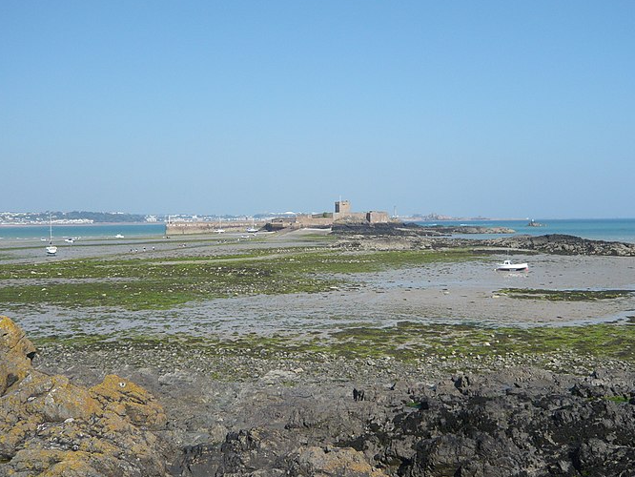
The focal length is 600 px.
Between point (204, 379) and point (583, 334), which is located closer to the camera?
point (204, 379)

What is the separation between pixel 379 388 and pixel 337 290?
56.4ft

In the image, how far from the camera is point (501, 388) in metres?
11.2

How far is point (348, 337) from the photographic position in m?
18.0

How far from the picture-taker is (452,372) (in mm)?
13783

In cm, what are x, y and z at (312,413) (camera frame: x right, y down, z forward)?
(-9, 292, 995)

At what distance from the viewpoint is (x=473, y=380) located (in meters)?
11.7

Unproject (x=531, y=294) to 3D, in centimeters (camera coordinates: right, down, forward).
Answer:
(992, 259, 2757)

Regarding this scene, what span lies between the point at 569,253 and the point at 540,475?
179 feet

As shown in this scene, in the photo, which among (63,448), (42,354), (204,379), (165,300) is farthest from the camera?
(165,300)

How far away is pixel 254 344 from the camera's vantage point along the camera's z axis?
17.0 meters

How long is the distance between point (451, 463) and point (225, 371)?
7.23 m

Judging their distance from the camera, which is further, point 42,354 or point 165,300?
point 165,300

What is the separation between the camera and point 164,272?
39.0 m

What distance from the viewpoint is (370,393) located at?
11166 millimetres

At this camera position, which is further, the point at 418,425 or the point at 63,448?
the point at 418,425

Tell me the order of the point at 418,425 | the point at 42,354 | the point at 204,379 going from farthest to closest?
the point at 42,354, the point at 204,379, the point at 418,425

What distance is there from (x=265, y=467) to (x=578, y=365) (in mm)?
9371

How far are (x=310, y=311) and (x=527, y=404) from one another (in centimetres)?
1374

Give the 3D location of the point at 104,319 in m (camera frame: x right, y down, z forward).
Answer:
(-7.61, 2.89, 21.57)

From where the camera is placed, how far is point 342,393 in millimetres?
12063

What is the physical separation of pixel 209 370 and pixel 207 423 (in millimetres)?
3806

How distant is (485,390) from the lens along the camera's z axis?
430 inches
